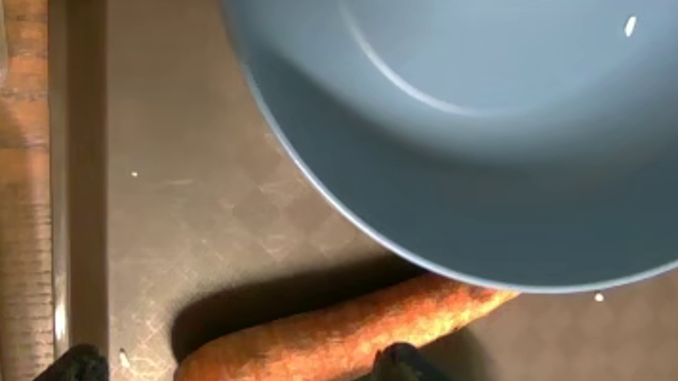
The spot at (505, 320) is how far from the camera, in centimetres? 24.2
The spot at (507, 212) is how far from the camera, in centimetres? 20.0
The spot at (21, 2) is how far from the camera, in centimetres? 16.2
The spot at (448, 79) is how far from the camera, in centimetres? 20.8
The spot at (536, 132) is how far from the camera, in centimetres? 22.0
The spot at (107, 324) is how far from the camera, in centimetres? 19.3
